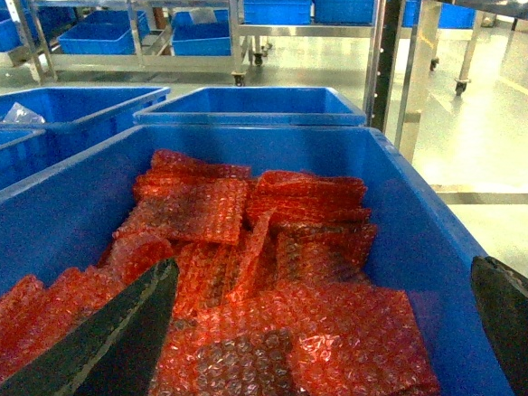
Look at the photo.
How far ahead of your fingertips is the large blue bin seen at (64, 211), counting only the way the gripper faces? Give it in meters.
~0.205 m
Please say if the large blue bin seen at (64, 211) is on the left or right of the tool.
Left
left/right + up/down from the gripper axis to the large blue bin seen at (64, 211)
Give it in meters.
Left by 0.224 m, down by 0.118 m
